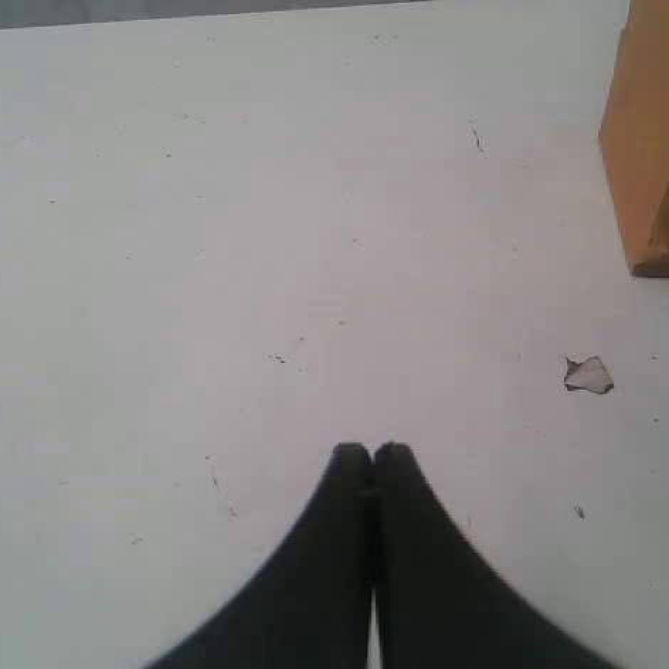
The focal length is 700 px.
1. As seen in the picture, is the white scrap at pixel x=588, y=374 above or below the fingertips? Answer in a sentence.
In the picture, the white scrap at pixel x=588, y=374 is above the fingertips.
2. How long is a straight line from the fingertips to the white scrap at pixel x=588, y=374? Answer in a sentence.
The gap between the jaw tips and the white scrap at pixel x=588, y=374 is about 21.1 cm.
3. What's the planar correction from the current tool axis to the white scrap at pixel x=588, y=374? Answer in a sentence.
In gripper coordinates, pointing the fingers straight at the white scrap at pixel x=588, y=374 calls for a shift of 9.7 cm right and 6.3 cm down.
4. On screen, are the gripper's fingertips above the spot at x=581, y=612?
Yes.
